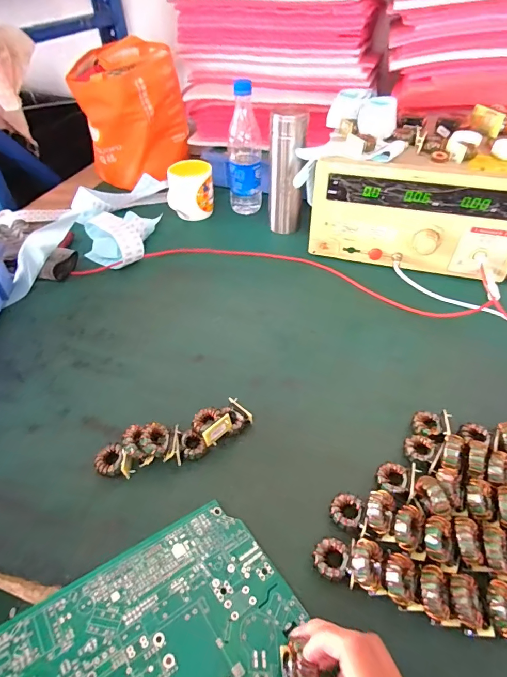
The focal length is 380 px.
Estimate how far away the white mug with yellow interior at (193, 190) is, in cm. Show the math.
Edges: (190, 159), (190, 221)
True size ≈ 12.2 cm
Size in the image = 221 − 159 = 62 px
Distance from the camera = focal length × true size ÷ size in the image = 380 × 12.2 ÷ 62 = 74.8 cm
